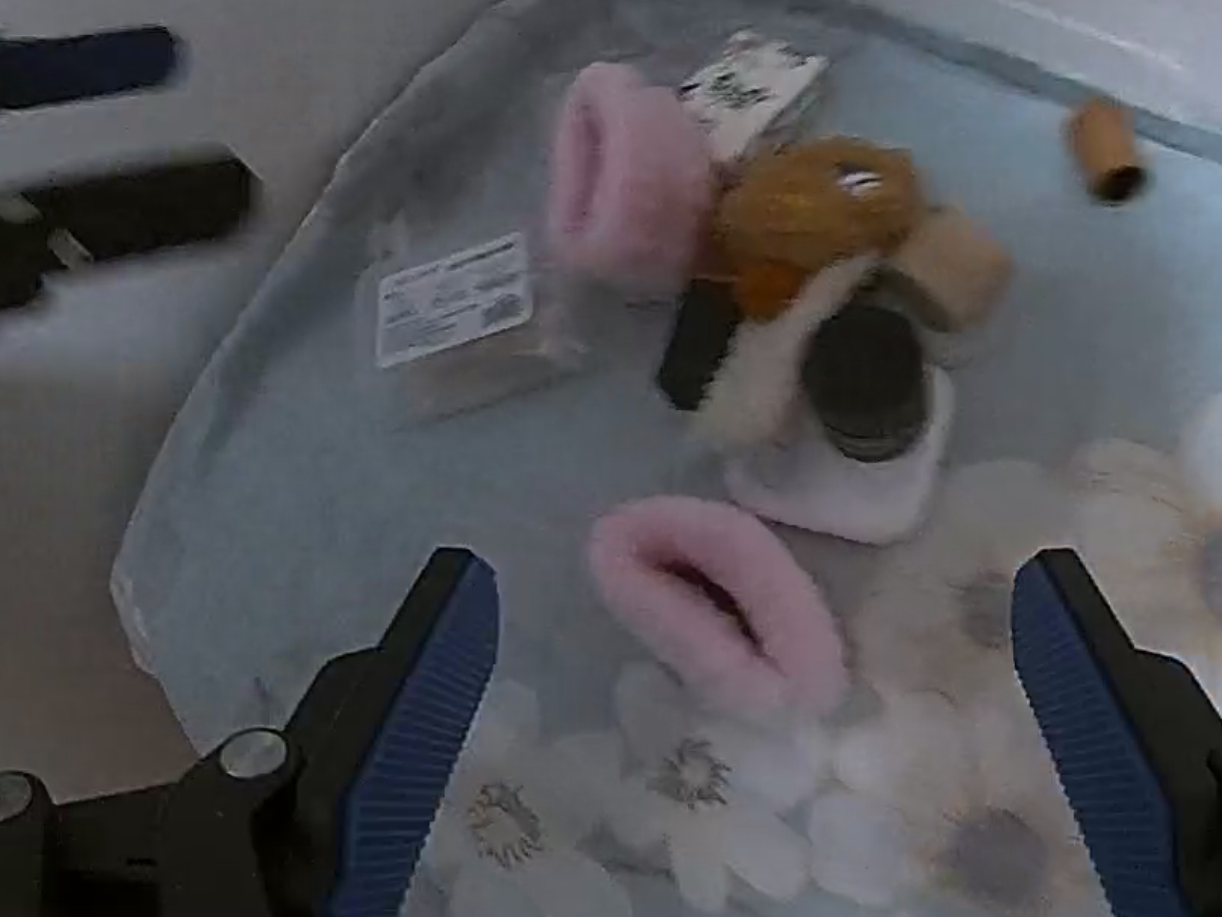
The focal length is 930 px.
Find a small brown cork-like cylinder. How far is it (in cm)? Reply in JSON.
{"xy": [1107, 153], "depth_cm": 29.8}
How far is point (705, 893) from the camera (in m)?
0.231
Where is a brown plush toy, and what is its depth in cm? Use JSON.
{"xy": [817, 198], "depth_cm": 27.8}
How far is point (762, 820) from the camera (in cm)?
23.2
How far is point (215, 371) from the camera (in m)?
0.350
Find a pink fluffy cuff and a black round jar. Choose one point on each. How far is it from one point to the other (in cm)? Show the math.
Pink fluffy cuff: pixel (719, 622), depth ≈ 24.5 cm
Black round jar: pixel (870, 380), depth ≈ 25.0 cm
Offset across the image ≈ 7.8 cm
Depth offset = 25.0 - 24.5 = 0.5 cm
Total distance = sqrt(offset across the image^2 + depth offset^2) = sqrt(7.8^2 + 0.5^2) = 7.8 cm
